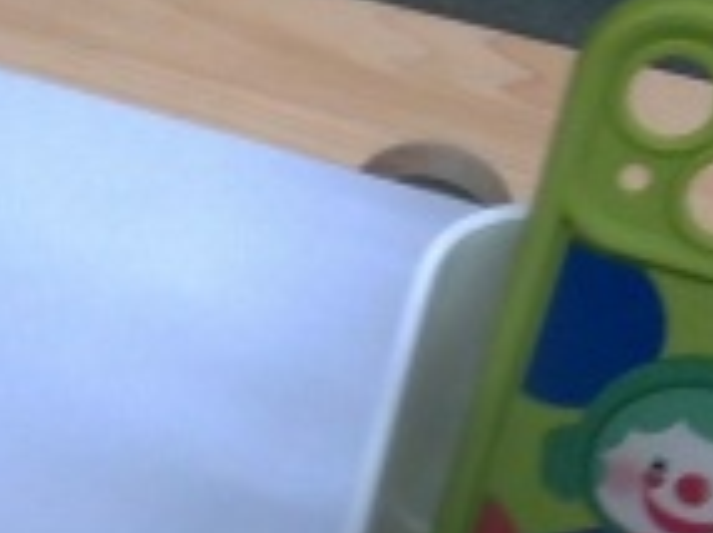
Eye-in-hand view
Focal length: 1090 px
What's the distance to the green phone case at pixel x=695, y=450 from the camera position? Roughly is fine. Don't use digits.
nineteen centimetres
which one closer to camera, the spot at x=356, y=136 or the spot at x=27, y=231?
the spot at x=27, y=231
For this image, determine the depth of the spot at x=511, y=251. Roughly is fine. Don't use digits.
twenty centimetres
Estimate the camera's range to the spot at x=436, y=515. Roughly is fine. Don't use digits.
twenty-one centimetres
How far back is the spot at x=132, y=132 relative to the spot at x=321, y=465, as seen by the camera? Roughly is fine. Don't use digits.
six centimetres
